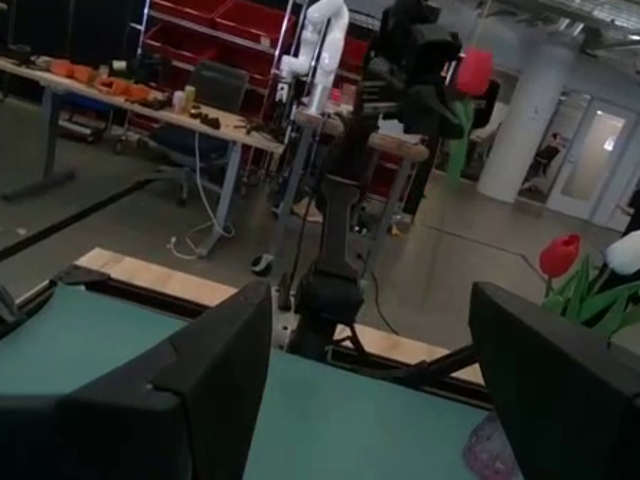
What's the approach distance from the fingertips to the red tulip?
Around 32.6 centimeters.
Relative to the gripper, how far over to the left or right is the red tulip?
Right 21.2 centimeters.
